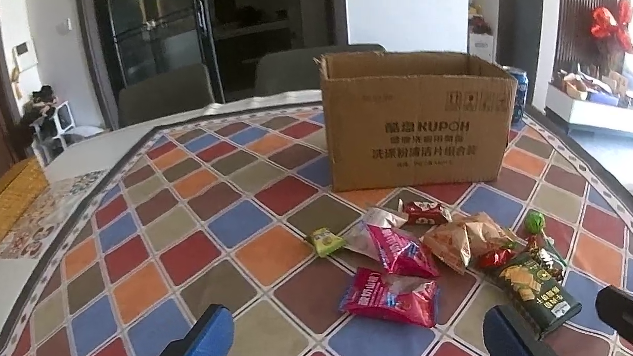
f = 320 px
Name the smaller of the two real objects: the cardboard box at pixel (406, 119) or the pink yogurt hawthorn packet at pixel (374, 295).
The pink yogurt hawthorn packet.

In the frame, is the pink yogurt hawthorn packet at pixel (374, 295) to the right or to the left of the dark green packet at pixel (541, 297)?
Left.

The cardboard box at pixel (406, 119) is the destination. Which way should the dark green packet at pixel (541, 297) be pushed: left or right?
Left.

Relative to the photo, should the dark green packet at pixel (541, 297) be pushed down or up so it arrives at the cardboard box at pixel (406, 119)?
Up.

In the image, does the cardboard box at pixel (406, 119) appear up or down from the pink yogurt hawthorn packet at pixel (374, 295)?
Up.

